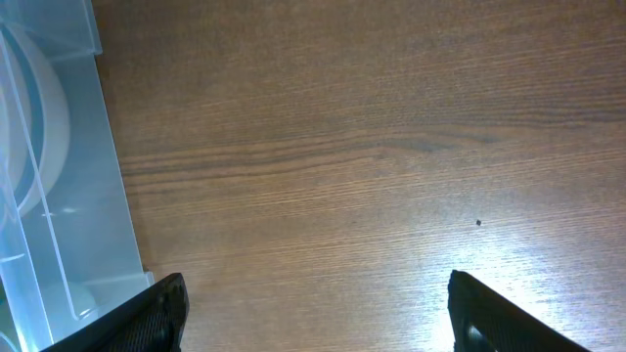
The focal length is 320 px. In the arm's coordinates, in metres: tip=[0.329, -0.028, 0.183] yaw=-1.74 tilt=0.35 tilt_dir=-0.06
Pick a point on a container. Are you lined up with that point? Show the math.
Container: at (72, 274)
Where the gripper would land: (319, 196)
Error right in the picture ≈ -0.237 m
Error up in the picture ≈ -0.079 m
Picture right, in the arm's axes = (cos(yaw), sin(yaw)) = (cos(-1.74), sin(-1.74)) = (-0.168, -0.986)
Picture up, in the arm's axes = (-sin(yaw), cos(yaw)) = (0.986, -0.168)
Move = error right × picture right + error up × picture up = -0.237 × (-0.168, -0.986) + (-0.079) × (0.986, -0.168) = (-0.038, 0.247) m
New position = tip + move = (0.329, -0.028) + (-0.038, 0.247) = (0.291, 0.219) m
Length of the move = √((-0.038)² + 0.247²) = 0.250 m
Lined up (within 0.02 m)? 0.250 ≥ 0.02, so no
